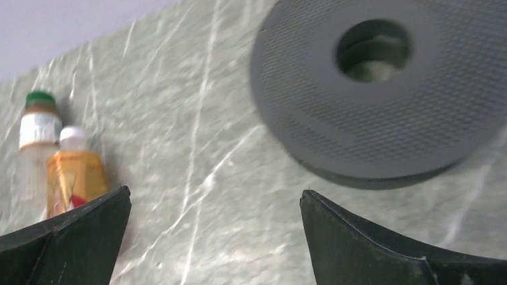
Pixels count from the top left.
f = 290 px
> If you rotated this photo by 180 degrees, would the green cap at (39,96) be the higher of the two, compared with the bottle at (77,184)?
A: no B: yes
A
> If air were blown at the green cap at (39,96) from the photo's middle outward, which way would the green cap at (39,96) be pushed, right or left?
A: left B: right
A
